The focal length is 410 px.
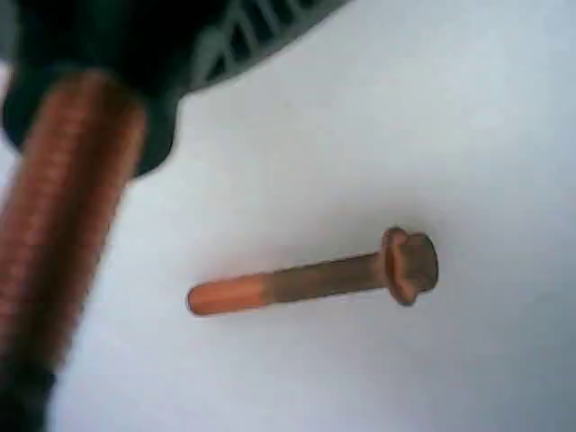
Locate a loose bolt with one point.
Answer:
(315, 275)

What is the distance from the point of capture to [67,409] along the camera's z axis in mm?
182
